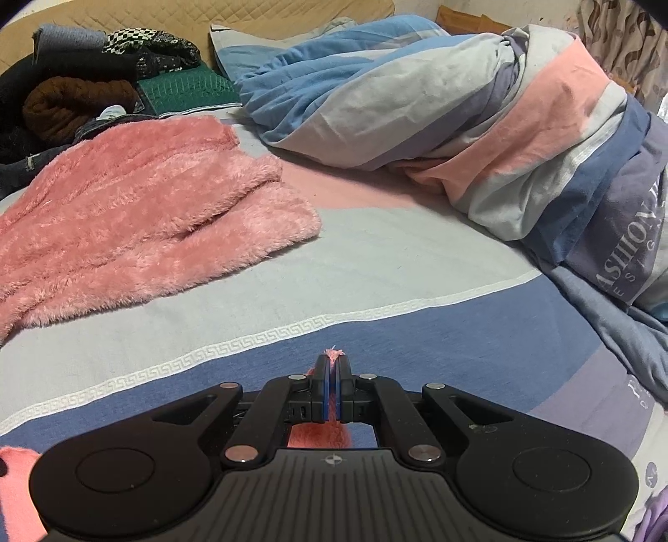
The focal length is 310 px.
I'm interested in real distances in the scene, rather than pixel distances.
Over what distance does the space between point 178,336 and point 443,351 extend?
229mm

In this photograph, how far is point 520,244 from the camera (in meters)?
0.43

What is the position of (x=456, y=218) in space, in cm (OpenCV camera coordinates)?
(18.6, -11.1, 44.1)

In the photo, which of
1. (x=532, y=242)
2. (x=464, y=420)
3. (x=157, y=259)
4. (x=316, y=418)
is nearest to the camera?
(x=464, y=420)

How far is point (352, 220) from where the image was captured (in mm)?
384

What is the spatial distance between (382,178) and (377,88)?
16.0 cm

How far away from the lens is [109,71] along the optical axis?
399mm

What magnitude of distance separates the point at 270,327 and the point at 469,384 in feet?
0.58

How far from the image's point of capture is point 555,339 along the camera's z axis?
301mm

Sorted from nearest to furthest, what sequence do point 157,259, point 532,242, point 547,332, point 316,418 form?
point 316,418 → point 157,259 → point 547,332 → point 532,242

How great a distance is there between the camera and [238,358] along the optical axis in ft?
0.76

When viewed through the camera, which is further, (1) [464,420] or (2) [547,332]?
(2) [547,332]

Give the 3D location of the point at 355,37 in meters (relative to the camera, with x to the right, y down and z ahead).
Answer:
(0.044, -0.515, 0.477)

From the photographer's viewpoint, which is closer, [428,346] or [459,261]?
[428,346]

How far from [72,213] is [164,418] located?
0.33 m

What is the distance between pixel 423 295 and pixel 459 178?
8.13 inches

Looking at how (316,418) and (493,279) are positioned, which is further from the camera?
(493,279)

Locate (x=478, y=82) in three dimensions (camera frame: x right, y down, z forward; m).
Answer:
(0.182, -0.265, 0.299)

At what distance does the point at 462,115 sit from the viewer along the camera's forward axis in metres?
0.33

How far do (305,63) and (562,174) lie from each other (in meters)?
0.46

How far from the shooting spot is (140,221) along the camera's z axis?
270mm

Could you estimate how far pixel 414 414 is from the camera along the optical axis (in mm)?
73

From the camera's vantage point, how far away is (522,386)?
0.25m
